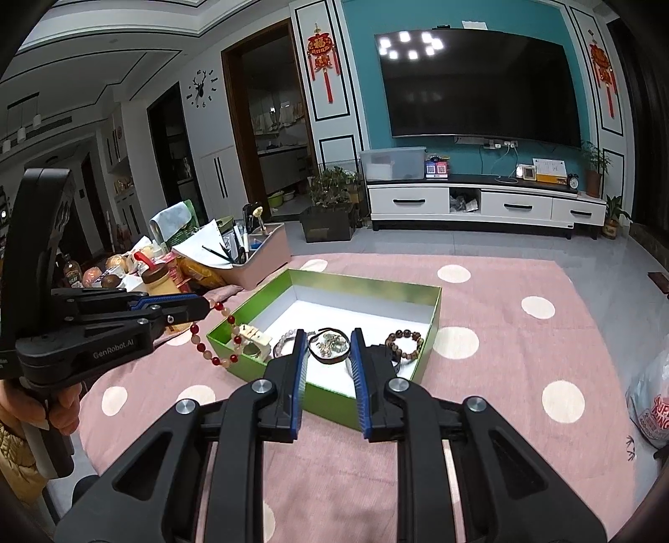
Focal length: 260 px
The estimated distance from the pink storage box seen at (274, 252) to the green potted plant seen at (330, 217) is one hundred thirty-two centimetres.
